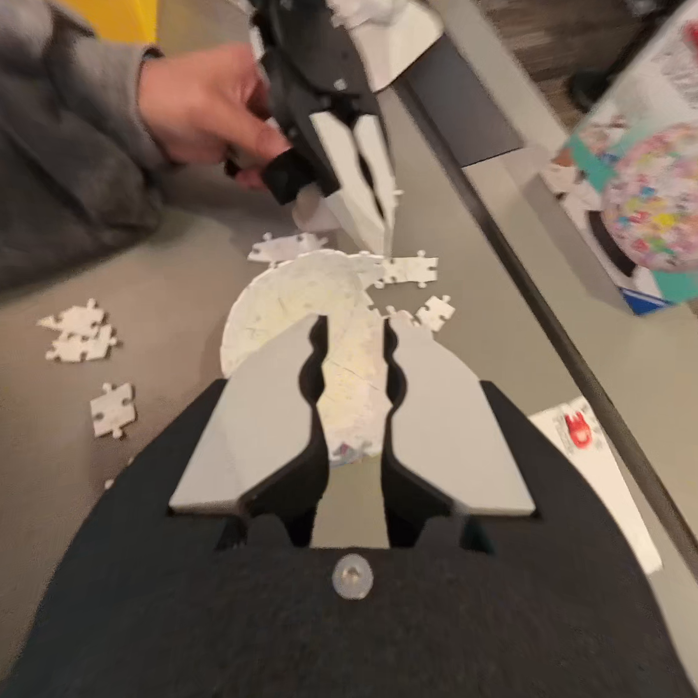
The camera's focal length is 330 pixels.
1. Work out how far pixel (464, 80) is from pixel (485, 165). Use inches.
I get 4.8 in.
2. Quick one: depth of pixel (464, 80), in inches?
Pixel (464, 80) sits about 15.3 in away.
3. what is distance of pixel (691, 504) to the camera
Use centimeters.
That's 29.4 cm.
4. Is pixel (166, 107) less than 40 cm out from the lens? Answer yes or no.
Yes
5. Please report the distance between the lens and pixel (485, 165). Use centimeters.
That's 36.0 cm.
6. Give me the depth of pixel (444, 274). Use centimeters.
The camera is 31.8 cm from pixel (444, 274).
